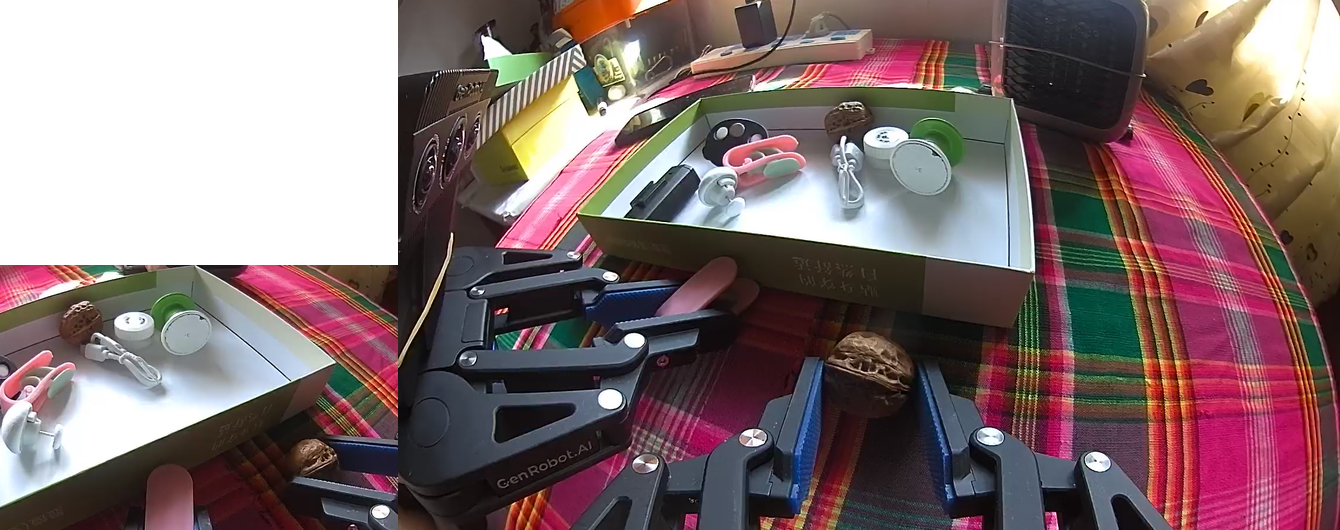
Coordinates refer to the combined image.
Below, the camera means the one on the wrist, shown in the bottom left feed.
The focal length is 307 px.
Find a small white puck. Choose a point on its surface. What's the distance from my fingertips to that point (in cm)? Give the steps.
Where the fingertips would meet: at (165, 518), depth: about 13.1 cm
Small white puck: at (134, 329), depth: about 18.8 cm
Forward = object depth - fingertip depth = 18.8 - 13.1 = 5.7 cm
Right of the fingertips: about -2.0 cm
Down from the fingertips: about -10.5 cm
Straight-line distance = sqrt(forward^2 + right^2 + down^2) = sqrt(5.7^2 + (-2.0)^2 + (-10.5)^2) = 12.1 cm
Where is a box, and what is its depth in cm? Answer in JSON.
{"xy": [77, 493], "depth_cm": 10.9}
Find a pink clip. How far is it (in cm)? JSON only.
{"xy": [35, 381], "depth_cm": 16.1}
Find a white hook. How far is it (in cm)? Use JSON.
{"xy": [22, 431], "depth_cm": 13.2}
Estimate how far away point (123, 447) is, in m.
0.154
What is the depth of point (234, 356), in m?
0.205
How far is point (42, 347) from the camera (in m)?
0.203
